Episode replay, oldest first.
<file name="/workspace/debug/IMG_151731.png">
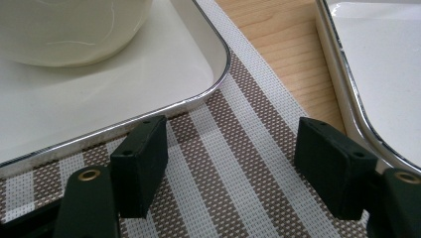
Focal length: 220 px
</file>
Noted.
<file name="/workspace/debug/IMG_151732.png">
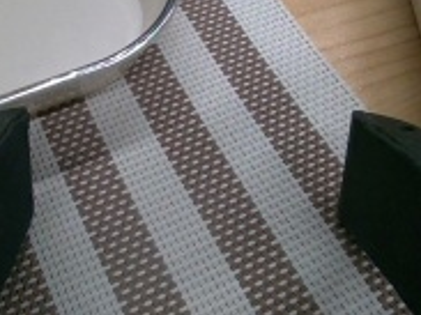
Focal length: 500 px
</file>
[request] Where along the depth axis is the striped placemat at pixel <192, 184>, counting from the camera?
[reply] ~10.9 cm
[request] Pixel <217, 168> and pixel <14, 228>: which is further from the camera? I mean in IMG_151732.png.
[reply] pixel <217, 168>
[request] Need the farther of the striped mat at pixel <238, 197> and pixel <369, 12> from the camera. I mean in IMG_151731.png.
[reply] pixel <369, 12>
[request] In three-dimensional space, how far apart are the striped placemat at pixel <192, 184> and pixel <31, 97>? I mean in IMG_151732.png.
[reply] ~3.9 cm
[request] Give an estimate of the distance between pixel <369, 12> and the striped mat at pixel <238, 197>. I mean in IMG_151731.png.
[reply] ~16.6 cm
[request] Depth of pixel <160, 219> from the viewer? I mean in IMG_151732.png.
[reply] ~10.4 cm
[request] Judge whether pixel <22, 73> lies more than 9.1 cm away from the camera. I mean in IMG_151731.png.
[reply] yes
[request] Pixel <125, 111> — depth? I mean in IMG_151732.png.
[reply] ~11.4 cm
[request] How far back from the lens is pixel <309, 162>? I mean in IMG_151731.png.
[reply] ~8.2 cm
